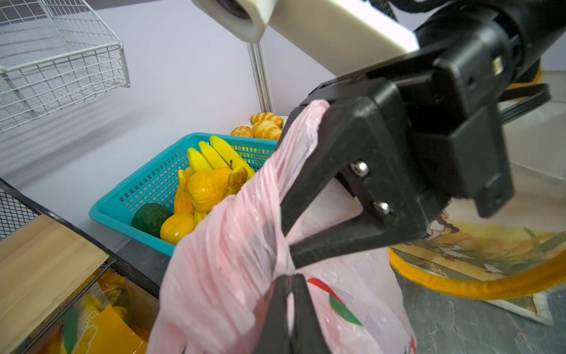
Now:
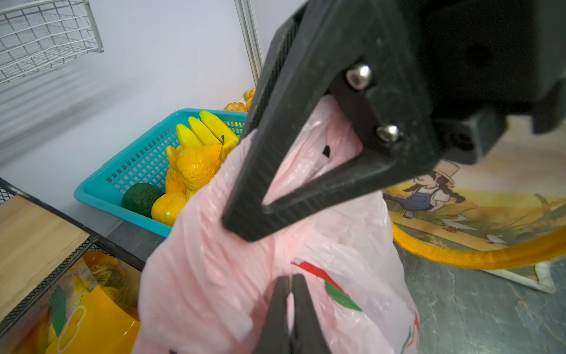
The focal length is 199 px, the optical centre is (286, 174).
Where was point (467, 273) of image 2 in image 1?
[466, 302]
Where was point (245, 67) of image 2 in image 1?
[252, 94]
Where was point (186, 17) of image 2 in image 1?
[201, 51]
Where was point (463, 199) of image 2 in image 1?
[457, 230]
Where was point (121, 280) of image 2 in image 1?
[129, 299]
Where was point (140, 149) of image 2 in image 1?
[152, 170]
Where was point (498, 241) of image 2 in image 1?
[496, 270]
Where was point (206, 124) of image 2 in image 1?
[216, 149]
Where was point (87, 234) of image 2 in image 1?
[107, 256]
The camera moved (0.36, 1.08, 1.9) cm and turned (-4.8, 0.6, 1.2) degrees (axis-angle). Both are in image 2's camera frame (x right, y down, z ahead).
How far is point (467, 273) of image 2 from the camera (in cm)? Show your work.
Same point in image 1: (466, 302)
Lens distortion: small, but non-square pixels can throw off triangulation
Depth by eye ≈ 25.5 cm
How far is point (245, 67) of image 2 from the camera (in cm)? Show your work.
Same point in image 1: (252, 94)
Lens distortion: small, but non-square pixels can throw off triangulation
Depth by eye ≈ 67.1 cm
